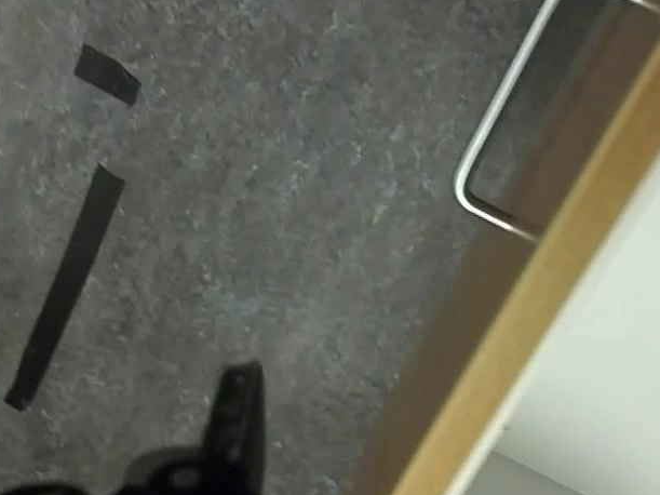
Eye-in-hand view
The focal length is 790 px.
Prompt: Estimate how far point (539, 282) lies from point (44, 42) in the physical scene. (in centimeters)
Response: 104.9 centimeters

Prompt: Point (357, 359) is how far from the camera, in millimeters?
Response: 1211 millimeters

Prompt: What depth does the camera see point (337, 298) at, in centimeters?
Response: 118.7 centimeters

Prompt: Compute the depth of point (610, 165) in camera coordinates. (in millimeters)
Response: 260 millimeters

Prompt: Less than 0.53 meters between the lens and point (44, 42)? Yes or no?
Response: No

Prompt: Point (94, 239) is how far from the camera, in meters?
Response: 1.240 meters

